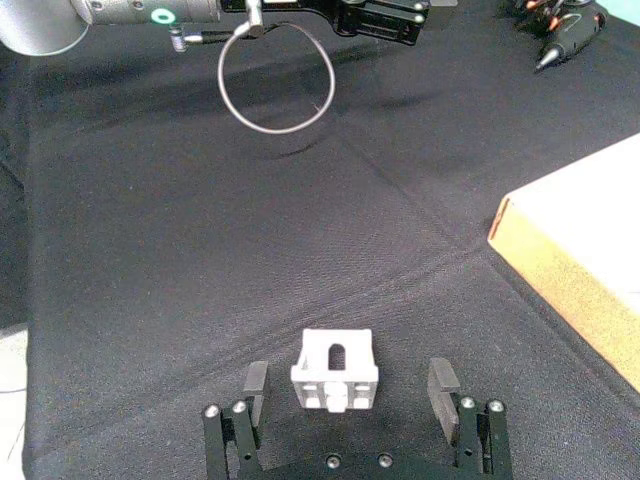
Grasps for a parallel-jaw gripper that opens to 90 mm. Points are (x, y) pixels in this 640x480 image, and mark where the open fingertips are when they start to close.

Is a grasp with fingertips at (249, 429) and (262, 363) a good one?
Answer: No

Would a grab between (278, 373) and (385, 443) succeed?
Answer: No

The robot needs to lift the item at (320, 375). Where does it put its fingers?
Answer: [[333, 432], [334, 369]]

